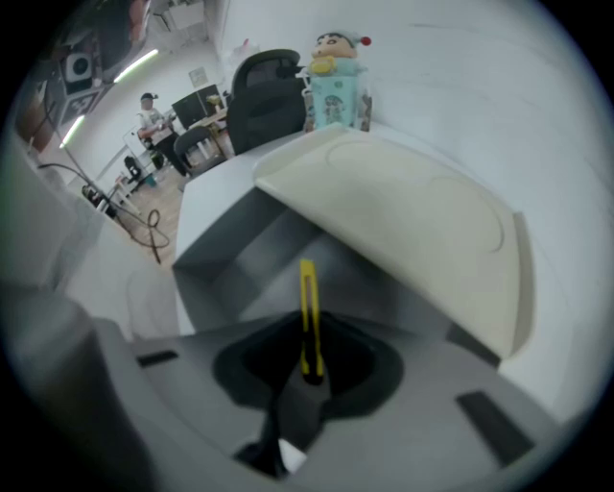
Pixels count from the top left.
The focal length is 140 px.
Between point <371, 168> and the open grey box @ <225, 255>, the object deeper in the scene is the open grey box @ <225, 255>.
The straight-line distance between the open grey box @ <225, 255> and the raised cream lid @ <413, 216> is 0.172 m.
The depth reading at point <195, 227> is 0.209 m.
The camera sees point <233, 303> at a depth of 0.130 m.
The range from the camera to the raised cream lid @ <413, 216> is 0.084 m.
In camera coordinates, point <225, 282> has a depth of 0.142 m.
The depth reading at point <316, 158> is 0.129 m.
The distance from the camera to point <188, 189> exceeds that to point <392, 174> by 0.176 m.
